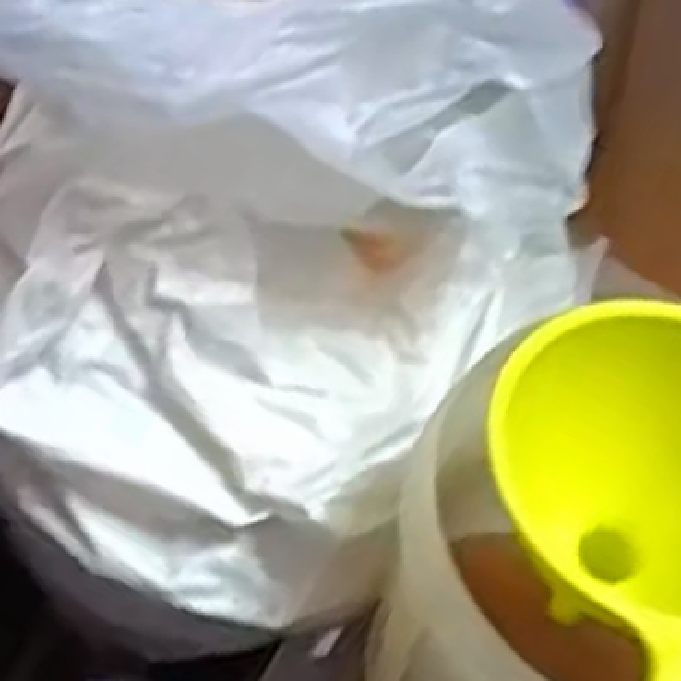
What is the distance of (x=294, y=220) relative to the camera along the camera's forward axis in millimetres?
598

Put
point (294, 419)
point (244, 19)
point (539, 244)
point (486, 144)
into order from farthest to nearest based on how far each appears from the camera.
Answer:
point (539, 244)
point (294, 419)
point (486, 144)
point (244, 19)

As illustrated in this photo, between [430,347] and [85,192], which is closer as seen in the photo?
[85,192]

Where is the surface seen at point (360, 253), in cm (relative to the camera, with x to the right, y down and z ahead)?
(0.9, -3.9, 61.5)

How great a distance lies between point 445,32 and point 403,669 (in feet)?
0.79

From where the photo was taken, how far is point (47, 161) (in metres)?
0.56

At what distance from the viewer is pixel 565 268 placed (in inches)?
25.92

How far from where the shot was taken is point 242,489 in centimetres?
56.8

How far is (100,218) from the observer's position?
529mm

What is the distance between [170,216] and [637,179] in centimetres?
32.9

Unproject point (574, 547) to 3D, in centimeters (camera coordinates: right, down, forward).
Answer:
(9.1, 8.0, 55.1)

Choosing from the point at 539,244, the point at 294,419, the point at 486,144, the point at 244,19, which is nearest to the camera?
the point at 244,19

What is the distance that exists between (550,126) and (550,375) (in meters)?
0.10

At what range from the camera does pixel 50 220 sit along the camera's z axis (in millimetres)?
533

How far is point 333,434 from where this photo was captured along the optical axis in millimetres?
580

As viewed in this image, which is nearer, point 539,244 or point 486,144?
point 486,144

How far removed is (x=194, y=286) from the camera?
55.9cm

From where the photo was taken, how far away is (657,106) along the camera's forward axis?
29.92 inches

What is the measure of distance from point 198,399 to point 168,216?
0.08m

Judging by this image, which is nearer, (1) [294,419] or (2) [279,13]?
(2) [279,13]

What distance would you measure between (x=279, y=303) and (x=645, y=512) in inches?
6.80

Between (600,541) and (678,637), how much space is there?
0.361ft

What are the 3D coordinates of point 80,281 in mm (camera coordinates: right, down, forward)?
(-102, -23, 540)
